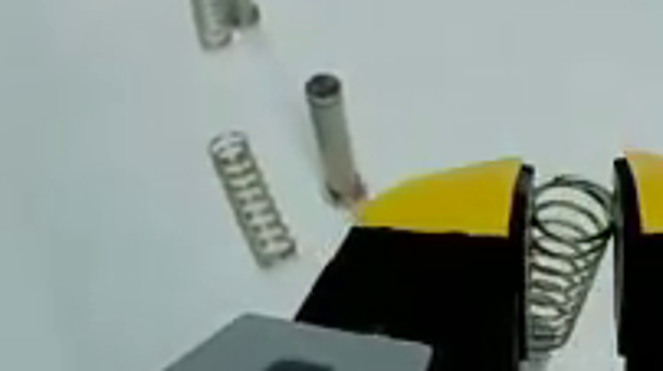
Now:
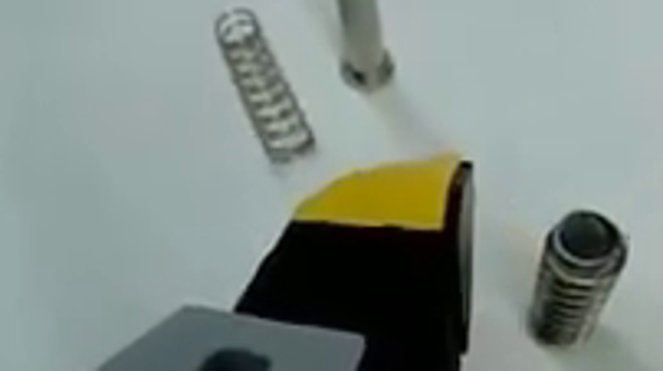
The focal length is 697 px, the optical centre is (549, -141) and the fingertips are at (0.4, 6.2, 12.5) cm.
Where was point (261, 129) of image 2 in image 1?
[250, 236]
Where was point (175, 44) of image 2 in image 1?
[170, 157]
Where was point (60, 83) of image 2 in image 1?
[71, 184]
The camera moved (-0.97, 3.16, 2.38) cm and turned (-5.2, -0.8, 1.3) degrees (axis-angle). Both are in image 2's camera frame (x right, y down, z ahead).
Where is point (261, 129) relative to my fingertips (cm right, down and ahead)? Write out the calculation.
Match in image 1: (250, 236)
Lens distortion: too large to triangulate
Depth by eye ≈ 17.9 cm
Right of the camera ≈ -8.4 cm
Down from the camera ≈ 7.8 cm
From the fingertips = (right, down, depth) − fingertips = (-8.4, 7.8, 17.9) − (0.4, 6.2, 12.5) = (-8.8, 1.6, 5.4) cm
Would closing now pinch that exact spot? no
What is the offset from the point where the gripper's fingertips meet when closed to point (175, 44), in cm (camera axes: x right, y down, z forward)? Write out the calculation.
Match in image 1: (170, 157)
Lens distortion: too large to triangulate
Depth by eye ≈ 19.9 cm
Right of the camera ≈ -12.3 cm
Down from the camera ≈ 6.1 cm
From the fingertips = (right, down, depth) − fingertips = (-12.3, 6.1, 19.9) − (0.4, 6.2, 12.5) = (-12.7, -0.1, 7.4) cm
Would closing now pinch that exact spot? no
